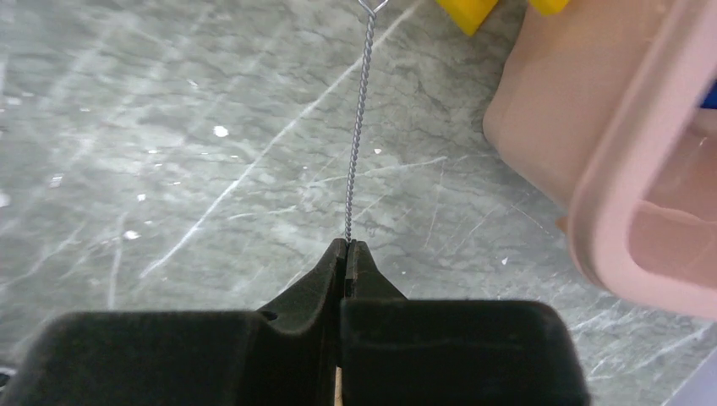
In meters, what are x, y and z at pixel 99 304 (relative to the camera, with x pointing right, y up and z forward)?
(-0.188, -0.073, 0.257)

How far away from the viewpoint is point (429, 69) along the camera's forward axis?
224mm

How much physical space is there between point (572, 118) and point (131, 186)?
0.244 metres

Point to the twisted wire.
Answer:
[358,127]

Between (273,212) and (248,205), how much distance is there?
0.017m

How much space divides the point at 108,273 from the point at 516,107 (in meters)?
0.278

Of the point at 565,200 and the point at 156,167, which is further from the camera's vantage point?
the point at 156,167

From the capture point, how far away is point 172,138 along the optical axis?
0.222 meters

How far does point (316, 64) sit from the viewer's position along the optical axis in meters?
0.216

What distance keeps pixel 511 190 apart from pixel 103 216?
0.902 feet

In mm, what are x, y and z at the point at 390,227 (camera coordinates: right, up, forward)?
(18, -19, 261)

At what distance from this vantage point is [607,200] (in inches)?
4.04

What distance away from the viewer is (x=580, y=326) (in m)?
0.318

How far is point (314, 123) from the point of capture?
0.749ft

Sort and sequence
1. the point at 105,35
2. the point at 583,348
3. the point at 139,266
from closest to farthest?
the point at 105,35 < the point at 139,266 < the point at 583,348

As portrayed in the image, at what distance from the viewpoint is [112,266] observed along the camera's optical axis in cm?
24.8

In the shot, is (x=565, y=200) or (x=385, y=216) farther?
(x=385, y=216)

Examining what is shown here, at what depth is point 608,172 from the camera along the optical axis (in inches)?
4.02
